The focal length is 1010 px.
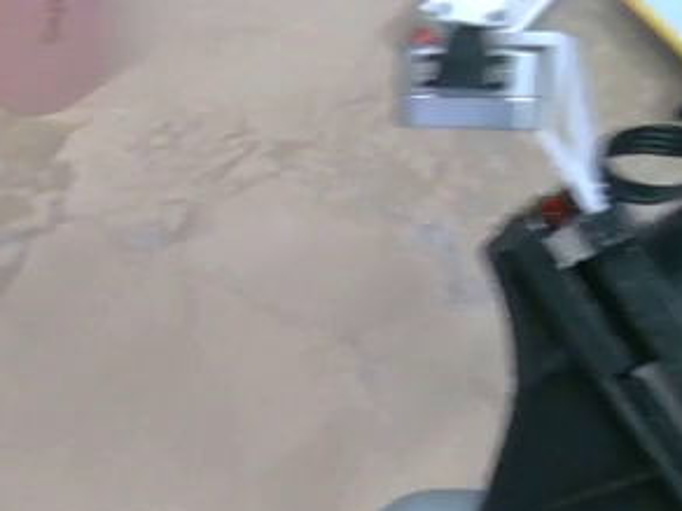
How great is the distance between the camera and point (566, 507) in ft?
1.008

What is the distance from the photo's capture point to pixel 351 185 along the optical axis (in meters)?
0.577

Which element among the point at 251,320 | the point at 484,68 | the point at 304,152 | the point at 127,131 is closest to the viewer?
the point at 484,68

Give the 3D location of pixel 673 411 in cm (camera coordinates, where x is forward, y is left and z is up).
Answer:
(27.9, -8.4, -4.1)

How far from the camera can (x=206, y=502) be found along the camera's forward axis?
0.444 metres

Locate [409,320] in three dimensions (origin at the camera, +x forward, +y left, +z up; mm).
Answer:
(541, -34, -35)

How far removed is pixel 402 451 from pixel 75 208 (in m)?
0.203

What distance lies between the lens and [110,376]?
461 mm

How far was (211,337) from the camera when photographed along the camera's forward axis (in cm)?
49.2

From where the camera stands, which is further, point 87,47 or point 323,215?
point 323,215

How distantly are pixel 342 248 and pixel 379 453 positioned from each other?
0.384 ft

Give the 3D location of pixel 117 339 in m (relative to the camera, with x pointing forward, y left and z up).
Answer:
(0.472, 0.106, -0.039)

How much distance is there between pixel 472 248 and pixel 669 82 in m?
0.215

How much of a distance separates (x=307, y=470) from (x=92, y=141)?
0.682ft

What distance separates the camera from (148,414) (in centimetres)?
45.8

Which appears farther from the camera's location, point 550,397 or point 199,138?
point 199,138

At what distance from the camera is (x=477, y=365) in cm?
54.0

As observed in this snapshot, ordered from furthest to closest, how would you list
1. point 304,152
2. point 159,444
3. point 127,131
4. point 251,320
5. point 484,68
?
1. point 304,152
2. point 127,131
3. point 251,320
4. point 159,444
5. point 484,68

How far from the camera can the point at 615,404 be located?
0.943 ft

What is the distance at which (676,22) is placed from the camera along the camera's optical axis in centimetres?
70.1

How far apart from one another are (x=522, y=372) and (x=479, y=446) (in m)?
0.224

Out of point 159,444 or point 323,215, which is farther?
point 323,215

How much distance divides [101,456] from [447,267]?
0.224 m
